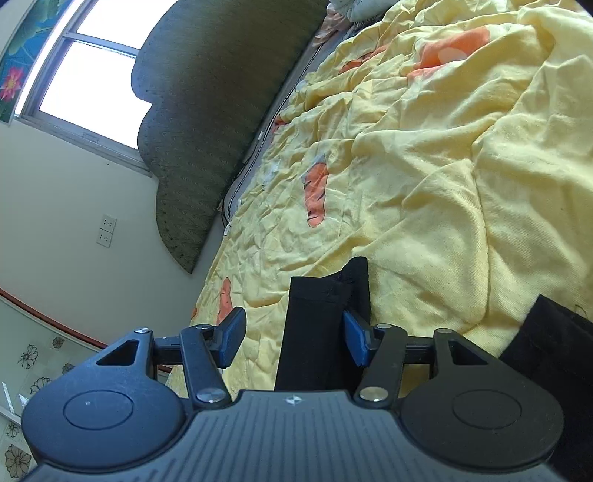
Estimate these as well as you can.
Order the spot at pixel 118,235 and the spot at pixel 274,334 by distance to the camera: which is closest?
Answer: the spot at pixel 274,334
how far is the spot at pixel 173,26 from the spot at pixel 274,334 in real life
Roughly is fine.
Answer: 154 cm
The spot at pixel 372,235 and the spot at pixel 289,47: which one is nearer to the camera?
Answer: the spot at pixel 372,235
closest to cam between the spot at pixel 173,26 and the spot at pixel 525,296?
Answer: the spot at pixel 525,296
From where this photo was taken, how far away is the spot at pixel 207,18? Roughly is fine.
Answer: 101 cm
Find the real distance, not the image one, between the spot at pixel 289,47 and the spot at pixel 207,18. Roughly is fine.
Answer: 47 cm
